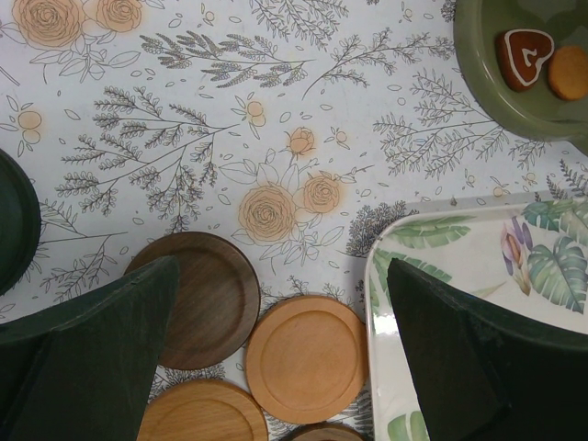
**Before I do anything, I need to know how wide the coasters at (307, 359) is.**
Probably around 8.6 centimetres.

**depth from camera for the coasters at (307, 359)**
The coasters at (307, 359) sits about 24.8 centimetres away.

